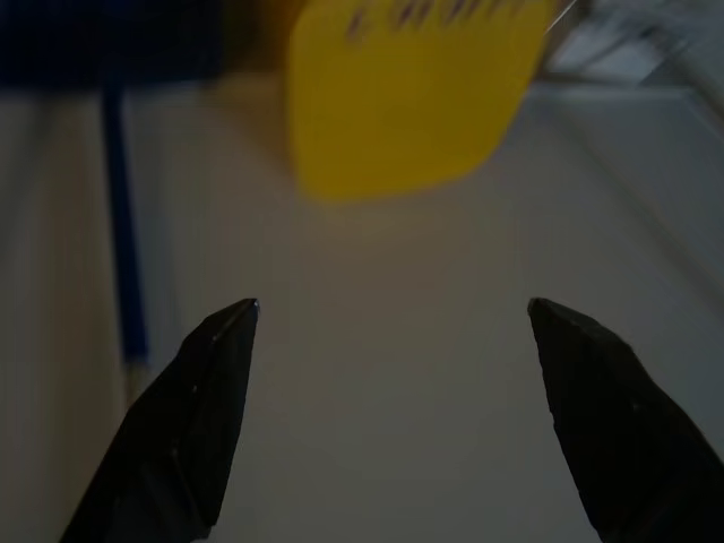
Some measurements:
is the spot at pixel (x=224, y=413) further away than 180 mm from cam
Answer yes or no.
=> no
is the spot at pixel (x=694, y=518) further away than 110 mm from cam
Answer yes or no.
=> no
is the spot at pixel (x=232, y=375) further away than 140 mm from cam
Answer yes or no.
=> no
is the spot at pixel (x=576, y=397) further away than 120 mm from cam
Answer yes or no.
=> no
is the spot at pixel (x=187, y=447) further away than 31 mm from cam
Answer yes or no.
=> yes
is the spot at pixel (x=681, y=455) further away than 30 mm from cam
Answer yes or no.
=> yes
